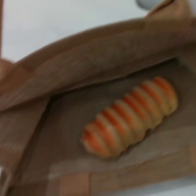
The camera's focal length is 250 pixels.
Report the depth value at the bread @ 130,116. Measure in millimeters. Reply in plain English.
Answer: Measured from the camera, the bread @ 130,116 is 315 mm away.
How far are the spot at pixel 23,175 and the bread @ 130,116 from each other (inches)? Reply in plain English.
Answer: The vector from the spot at pixel 23,175 to the bread @ 130,116 has a length of 6.2 in.
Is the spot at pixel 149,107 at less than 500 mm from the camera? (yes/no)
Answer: Yes.
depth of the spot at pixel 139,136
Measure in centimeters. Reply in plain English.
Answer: Relative to the camera, the spot at pixel 139,136 sits at a depth of 32.1 cm.
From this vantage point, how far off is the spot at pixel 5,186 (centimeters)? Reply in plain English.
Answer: The spot at pixel 5,186 has a depth from the camera of 27.8 cm.
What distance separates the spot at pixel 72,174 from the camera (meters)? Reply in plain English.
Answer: Measured from the camera, the spot at pixel 72,174 is 0.316 m away.
